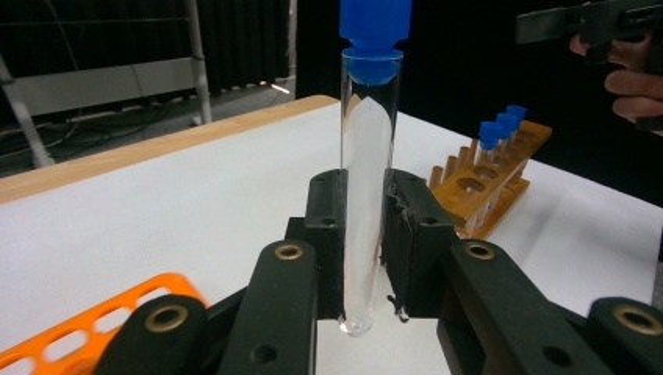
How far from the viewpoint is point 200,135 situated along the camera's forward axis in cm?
53.6

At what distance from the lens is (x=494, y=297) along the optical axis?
5.8 centimetres

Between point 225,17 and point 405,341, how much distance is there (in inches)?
93.06

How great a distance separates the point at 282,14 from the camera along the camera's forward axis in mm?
2443

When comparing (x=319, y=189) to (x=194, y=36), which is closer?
(x=319, y=189)

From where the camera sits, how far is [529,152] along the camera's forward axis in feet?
1.08

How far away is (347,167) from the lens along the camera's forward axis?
0.257ft

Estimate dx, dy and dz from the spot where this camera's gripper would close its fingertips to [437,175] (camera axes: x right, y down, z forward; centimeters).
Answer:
(8.7, -1.9, 20.0)

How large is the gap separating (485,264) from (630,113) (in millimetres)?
312

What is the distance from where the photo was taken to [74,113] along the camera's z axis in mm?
1817

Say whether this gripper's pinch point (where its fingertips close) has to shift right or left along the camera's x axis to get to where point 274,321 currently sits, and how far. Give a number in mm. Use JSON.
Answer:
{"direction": "left", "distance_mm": 19}

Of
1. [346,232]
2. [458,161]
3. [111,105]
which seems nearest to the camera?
[346,232]

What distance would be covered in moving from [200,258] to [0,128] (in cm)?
207.3

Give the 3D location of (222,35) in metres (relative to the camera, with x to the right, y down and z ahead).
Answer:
(-0.705, -0.990, 2.183)

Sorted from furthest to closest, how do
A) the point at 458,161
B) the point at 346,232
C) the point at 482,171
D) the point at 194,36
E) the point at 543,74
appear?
the point at 194,36 → the point at 543,74 → the point at 458,161 → the point at 482,171 → the point at 346,232

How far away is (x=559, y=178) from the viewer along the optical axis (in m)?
0.46

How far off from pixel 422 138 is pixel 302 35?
3.765 feet

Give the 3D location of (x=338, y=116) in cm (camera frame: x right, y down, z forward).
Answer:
(1.2, -12.6, 59.4)

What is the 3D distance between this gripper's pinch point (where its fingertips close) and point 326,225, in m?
0.03

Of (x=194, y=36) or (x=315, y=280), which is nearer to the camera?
(x=315, y=280)

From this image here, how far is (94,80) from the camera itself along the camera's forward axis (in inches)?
57.69

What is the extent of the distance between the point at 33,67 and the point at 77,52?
19.2 cm

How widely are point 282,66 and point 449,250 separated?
2784 mm

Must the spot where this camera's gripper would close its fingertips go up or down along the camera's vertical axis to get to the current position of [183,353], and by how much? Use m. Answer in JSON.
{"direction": "down", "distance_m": 0.017}

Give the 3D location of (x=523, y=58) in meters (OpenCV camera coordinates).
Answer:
(0.506, -0.344, 0.894)

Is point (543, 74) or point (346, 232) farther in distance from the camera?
point (543, 74)

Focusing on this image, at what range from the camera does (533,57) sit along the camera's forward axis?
872 millimetres
